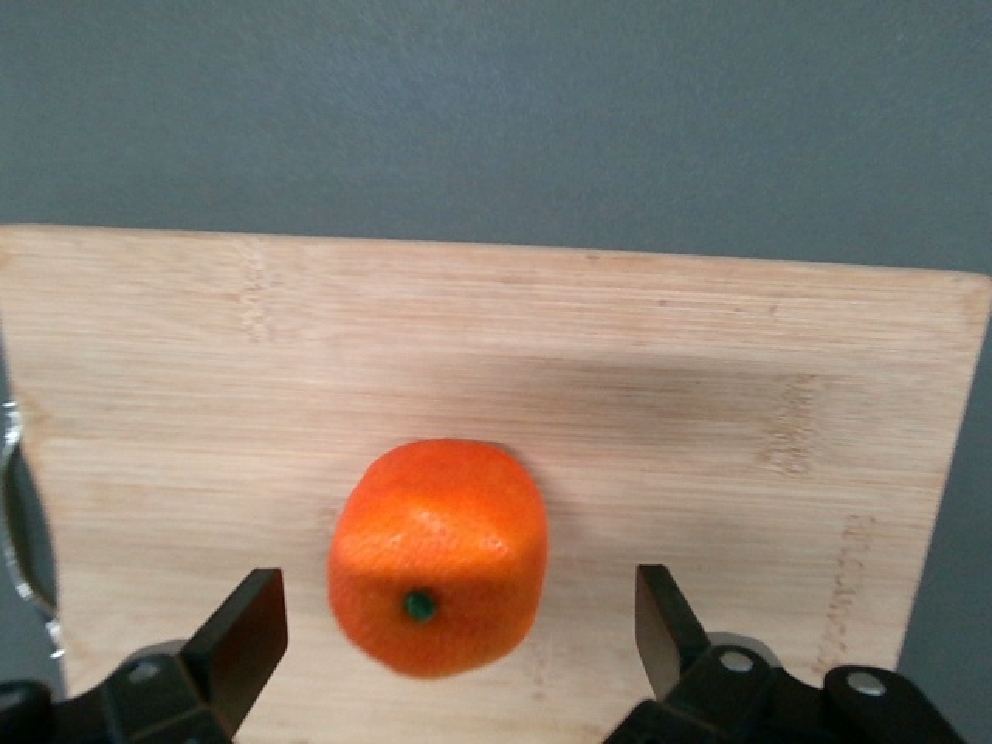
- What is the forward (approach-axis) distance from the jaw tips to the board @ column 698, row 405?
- 4.2 centimeters
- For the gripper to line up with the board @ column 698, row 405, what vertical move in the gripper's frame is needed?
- Up by 5.0 centimeters
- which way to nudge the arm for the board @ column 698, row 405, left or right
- Right
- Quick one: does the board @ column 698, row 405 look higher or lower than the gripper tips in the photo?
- Higher
